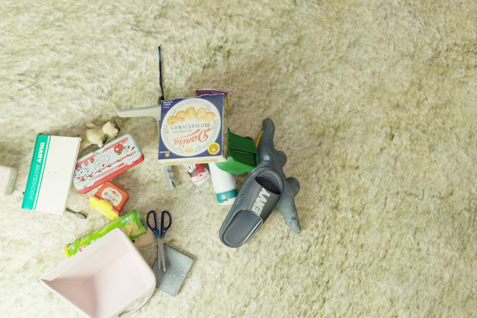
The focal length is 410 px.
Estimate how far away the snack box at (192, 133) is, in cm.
108.8
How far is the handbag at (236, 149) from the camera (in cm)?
113.4
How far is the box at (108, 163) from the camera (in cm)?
109.4
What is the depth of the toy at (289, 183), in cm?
118.3
